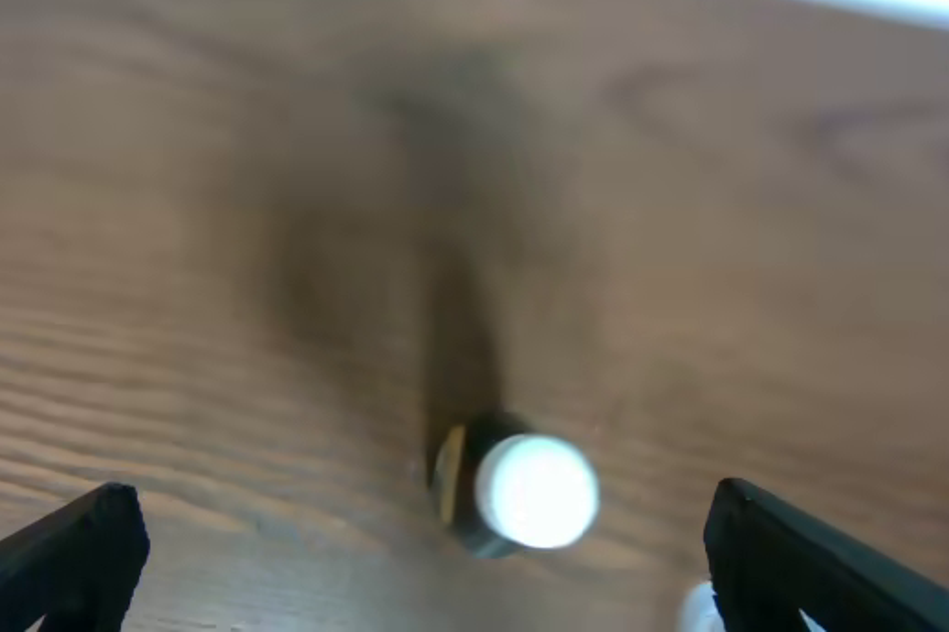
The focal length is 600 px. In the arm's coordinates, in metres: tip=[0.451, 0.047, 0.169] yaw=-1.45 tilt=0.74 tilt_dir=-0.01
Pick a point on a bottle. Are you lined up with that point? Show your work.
Bottle: at (523, 491)
Spot straight below the gripper: (361, 489)
Error right in the picture ≈ 0.039 m
Error up in the picture ≈ 0.002 m
Picture right, in the arm's axes = (cos(yaw), sin(yaw)) = (cos(-1.45), sin(-1.45)) = (0.121, -0.993)
Picture up, in the arm's axes = (-sin(yaw), cos(yaw)) = (0.993, 0.121)
Move = error right · picture right + error up · picture up = 0.039 · (0.121, -0.993) + 0.002 · (0.993, 0.121) = (0.007, -0.038) m
Target = tip + move = (0.451, 0.047) + (0.007, -0.038) = (0.458, 0.009) m
Length of the move = √(0.007² + (-0.038)²) = 0.039 m
Lined up (within 0.02 m)? 0.039 ≥ 0.02, so no
